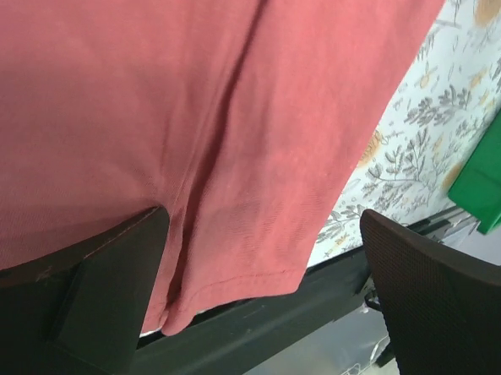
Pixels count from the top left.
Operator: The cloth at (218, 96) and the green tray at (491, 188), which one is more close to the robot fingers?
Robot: The cloth.
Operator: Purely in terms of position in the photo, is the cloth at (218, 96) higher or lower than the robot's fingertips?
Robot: Higher.
